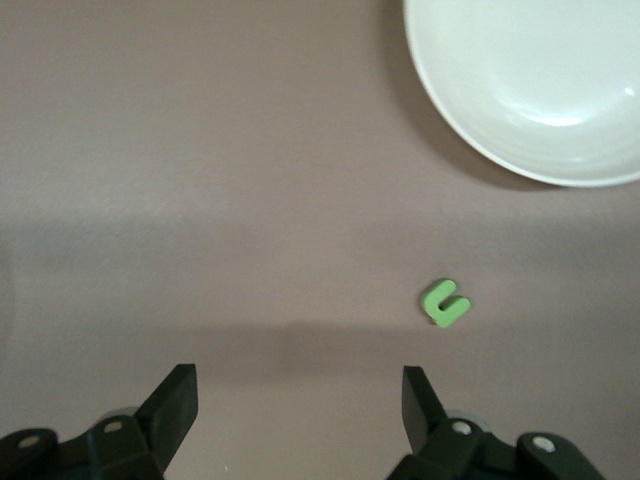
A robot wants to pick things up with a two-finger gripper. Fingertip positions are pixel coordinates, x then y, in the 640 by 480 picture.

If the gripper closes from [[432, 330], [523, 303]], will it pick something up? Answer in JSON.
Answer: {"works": false, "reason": "slips"}

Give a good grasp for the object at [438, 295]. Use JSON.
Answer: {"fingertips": [[412, 324], [472, 278]]}

